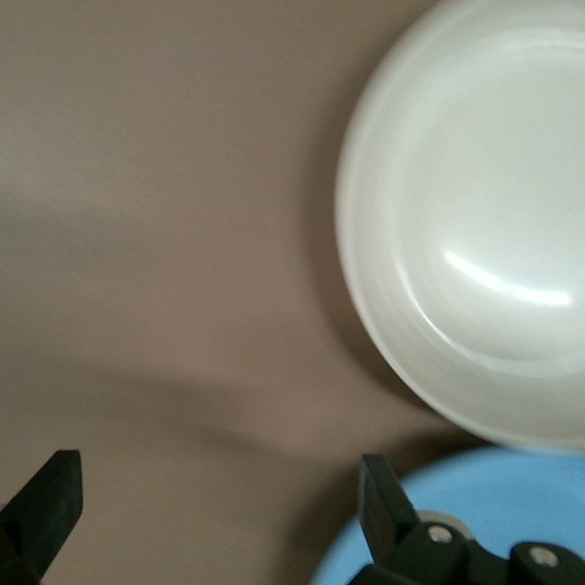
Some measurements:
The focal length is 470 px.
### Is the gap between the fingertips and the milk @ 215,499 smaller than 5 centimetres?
Milk not found.

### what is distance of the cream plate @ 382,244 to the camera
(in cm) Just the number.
21

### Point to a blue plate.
539,512

